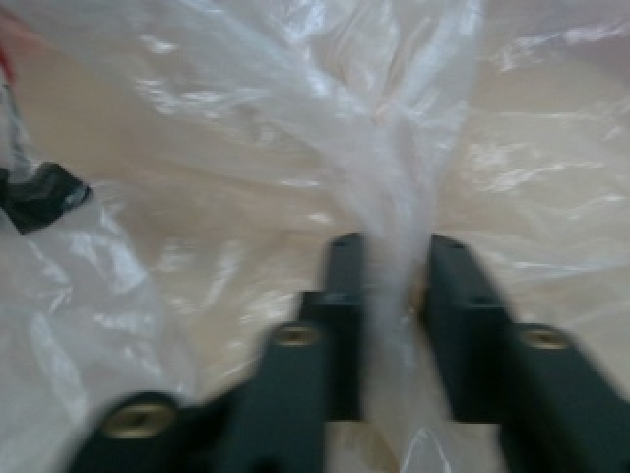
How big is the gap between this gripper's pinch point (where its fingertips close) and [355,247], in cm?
2.0

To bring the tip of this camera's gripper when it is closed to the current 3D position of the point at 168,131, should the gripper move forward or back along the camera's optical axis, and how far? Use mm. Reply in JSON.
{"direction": "forward", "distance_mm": 42}

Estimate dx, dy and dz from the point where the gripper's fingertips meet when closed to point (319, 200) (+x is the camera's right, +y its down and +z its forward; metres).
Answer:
(-0.017, -0.017, 0.017)

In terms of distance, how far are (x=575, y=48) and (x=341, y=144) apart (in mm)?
108

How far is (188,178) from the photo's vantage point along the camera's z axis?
0.471 ft

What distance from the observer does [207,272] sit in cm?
12.1

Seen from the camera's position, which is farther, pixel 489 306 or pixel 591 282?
pixel 591 282

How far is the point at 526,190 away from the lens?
130mm

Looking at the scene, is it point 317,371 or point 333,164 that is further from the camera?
point 333,164

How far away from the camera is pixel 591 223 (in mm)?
119

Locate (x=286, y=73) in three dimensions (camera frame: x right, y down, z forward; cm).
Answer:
(-1.0, -5.7, 15.2)

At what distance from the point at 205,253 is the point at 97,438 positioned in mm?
74

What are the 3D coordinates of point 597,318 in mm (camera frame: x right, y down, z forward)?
(71, 21, 101)

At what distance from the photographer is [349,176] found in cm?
12.4

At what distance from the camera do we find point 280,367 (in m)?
0.06

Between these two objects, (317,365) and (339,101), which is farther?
(339,101)

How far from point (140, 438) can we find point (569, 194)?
5.15 inches

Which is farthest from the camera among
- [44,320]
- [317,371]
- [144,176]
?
[144,176]

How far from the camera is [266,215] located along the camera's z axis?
0.434 ft

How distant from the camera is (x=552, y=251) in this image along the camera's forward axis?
4.51 inches

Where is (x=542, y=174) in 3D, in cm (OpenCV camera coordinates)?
(7.5, -2.0, 13.4)

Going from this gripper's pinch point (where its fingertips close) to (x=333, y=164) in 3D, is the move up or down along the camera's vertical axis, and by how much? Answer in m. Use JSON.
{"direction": "up", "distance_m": 0.028}

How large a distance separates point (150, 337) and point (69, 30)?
0.14m

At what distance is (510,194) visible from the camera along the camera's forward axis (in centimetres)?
13.0

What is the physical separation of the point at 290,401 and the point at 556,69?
0.549 ft

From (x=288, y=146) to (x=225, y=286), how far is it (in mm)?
51

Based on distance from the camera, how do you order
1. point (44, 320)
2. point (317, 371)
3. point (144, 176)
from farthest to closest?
point (144, 176) → point (44, 320) → point (317, 371)
